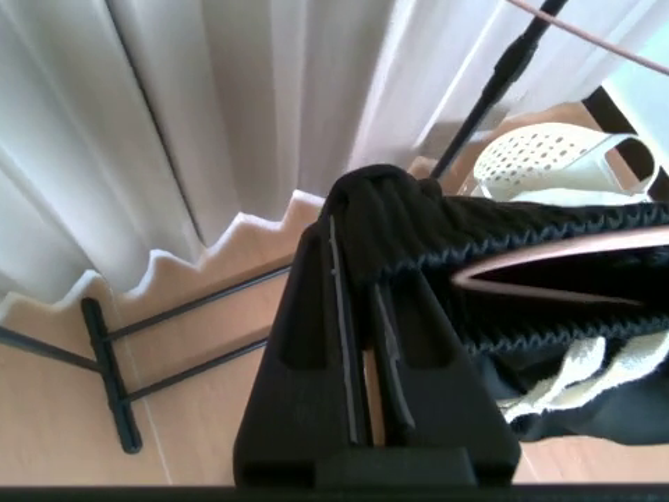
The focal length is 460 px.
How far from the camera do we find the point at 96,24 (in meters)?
0.530

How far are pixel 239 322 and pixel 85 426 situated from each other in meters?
0.455

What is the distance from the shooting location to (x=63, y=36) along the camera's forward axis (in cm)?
52.5

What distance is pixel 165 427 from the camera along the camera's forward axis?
110.5cm

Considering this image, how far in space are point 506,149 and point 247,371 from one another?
89.8cm

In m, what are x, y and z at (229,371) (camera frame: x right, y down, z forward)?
(-0.279, 0.318, 1.178)

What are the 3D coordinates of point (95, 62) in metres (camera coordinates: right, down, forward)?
(-0.315, -0.249, 0.577)

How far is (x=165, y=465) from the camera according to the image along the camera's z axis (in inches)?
42.35

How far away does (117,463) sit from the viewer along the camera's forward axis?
41.97 inches

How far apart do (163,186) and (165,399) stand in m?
0.567

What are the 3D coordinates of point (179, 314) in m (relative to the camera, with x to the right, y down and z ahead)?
(-0.421, 0.171, 1.199)

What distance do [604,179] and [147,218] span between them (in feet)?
3.811

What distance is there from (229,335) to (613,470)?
106.4 cm

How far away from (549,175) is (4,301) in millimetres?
1488

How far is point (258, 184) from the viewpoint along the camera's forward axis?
113.9cm

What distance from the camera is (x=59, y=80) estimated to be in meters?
0.572

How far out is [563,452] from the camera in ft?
3.917

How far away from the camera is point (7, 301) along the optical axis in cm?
112.9
